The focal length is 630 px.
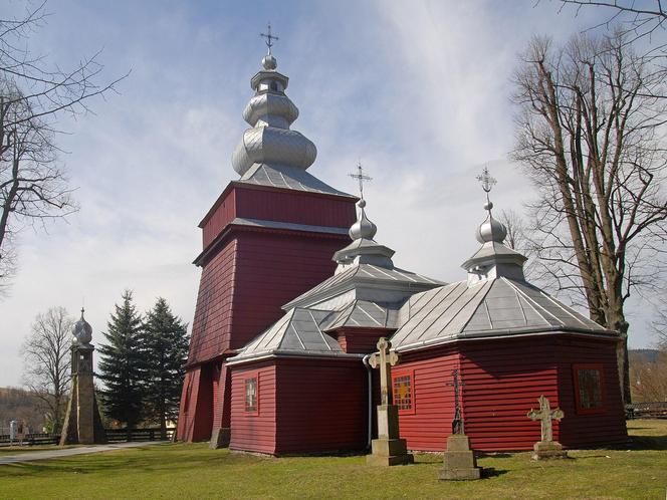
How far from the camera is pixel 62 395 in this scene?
43875 mm

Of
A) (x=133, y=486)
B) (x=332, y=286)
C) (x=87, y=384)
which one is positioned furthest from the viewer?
(x=87, y=384)

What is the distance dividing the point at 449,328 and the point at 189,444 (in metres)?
13.3

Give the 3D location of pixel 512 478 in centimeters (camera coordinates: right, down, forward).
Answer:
(300, 382, 1057)

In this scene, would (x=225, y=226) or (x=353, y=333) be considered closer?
(x=353, y=333)

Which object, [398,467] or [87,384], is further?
[87,384]

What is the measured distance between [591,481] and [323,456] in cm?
793

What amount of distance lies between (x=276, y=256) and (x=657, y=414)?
16.1 meters

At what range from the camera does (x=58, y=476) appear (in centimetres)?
1598

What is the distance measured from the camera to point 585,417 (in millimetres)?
14352

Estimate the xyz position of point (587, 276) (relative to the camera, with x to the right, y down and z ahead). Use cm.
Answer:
(844, 89, 2105)

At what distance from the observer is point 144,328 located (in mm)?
40062

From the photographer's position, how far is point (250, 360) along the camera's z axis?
17891mm

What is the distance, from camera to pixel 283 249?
2488 centimetres

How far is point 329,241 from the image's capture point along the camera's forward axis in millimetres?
26031

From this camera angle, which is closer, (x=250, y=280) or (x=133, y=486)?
(x=133, y=486)

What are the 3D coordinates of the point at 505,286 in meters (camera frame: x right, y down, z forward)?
(4.54, 0.97, 16.66)

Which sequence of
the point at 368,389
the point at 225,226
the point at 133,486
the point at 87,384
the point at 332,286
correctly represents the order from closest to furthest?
the point at 133,486 → the point at 368,389 → the point at 332,286 → the point at 225,226 → the point at 87,384

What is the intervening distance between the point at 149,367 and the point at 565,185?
27.7 m

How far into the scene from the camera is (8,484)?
14.7 metres

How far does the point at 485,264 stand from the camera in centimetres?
1789

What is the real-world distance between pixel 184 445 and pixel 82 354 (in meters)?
10.7

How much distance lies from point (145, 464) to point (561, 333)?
1182 cm
